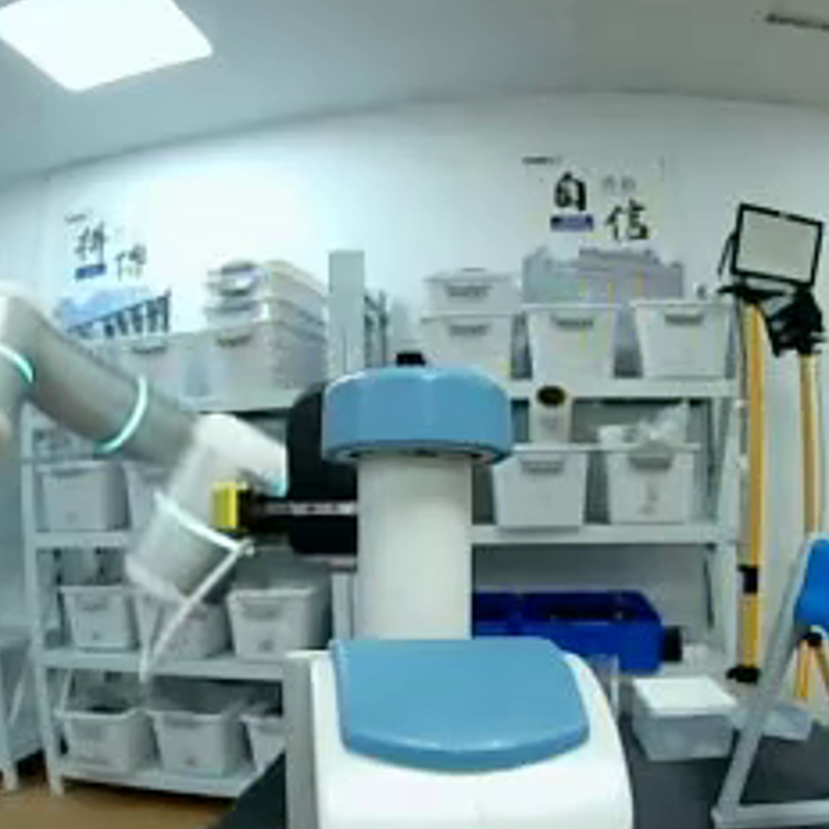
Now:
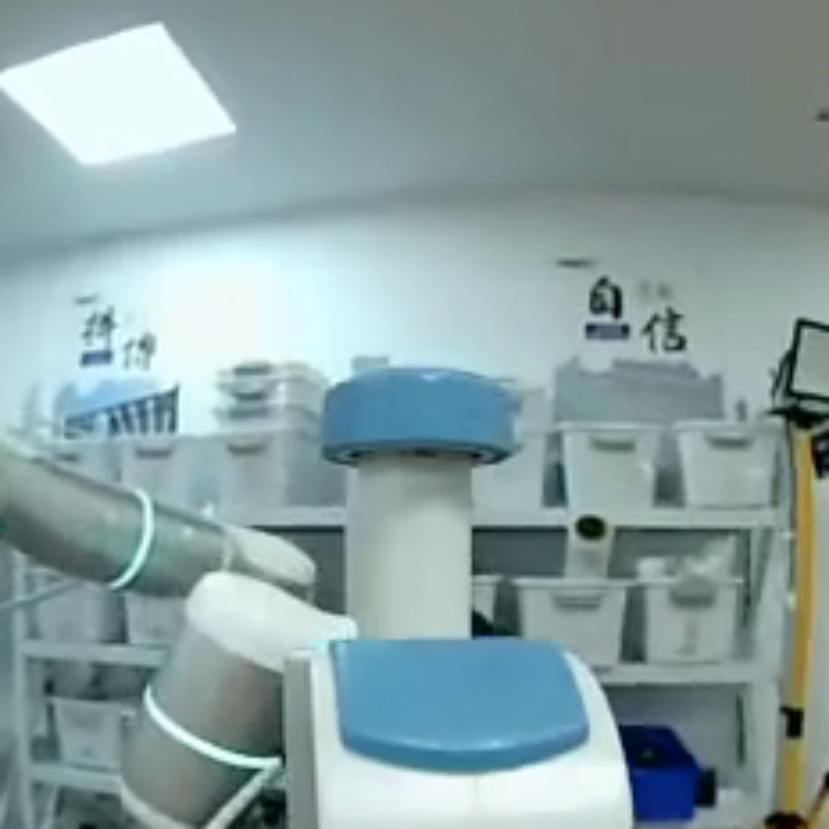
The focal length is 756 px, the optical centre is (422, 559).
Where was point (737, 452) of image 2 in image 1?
[691, 327]
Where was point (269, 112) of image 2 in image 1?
[244, 32]
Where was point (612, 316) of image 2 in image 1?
[577, 208]
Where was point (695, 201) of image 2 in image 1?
[654, 100]
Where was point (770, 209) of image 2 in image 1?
[728, 106]
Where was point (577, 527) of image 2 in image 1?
[538, 395]
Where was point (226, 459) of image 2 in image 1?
[216, 351]
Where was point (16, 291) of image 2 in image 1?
[9, 214]
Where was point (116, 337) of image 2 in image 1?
[108, 250]
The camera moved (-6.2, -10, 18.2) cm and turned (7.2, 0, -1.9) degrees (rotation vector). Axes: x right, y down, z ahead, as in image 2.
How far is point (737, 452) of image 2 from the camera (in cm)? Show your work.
Match in image 1: (691, 327)
Lens distortion: too large to triangulate
Depth ≈ 190.2 cm
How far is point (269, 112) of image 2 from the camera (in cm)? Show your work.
Match in image 1: (244, 32)
Lens distortion: too large to triangulate
Depth ≈ 208.0 cm
